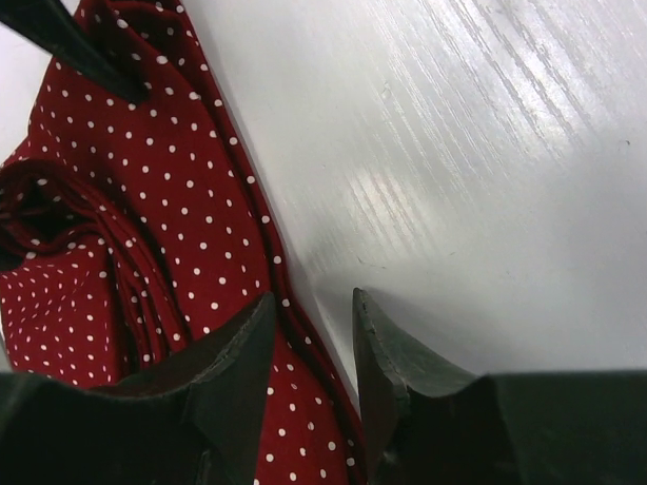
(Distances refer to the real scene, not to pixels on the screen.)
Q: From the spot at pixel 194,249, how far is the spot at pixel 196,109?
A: 2.2 inches.
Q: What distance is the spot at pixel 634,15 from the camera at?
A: 3.9 inches.
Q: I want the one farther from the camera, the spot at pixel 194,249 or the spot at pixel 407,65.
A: The spot at pixel 194,249.
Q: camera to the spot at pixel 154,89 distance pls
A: 6.6 inches.
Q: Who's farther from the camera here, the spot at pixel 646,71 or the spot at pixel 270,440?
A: The spot at pixel 270,440.
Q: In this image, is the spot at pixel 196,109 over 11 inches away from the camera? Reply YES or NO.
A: NO.
